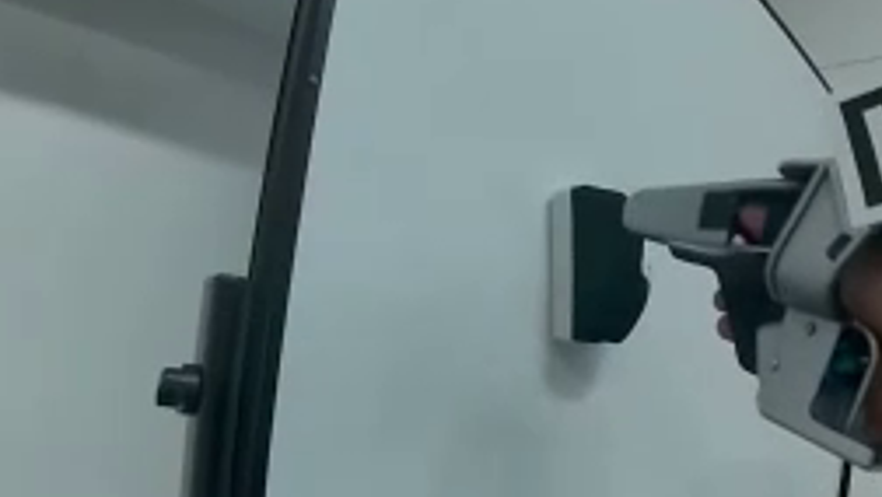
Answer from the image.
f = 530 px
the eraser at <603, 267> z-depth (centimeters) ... 36.7
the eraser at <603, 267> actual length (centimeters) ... 11.4
